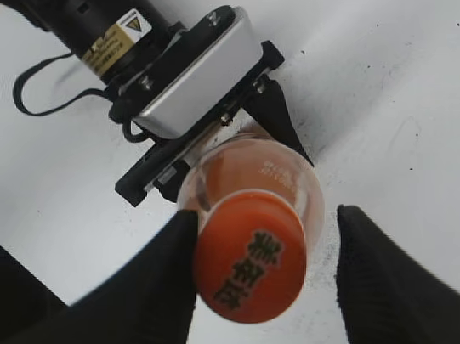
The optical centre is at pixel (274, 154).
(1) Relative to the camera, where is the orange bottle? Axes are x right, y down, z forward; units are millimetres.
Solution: (-5, 10, 110)
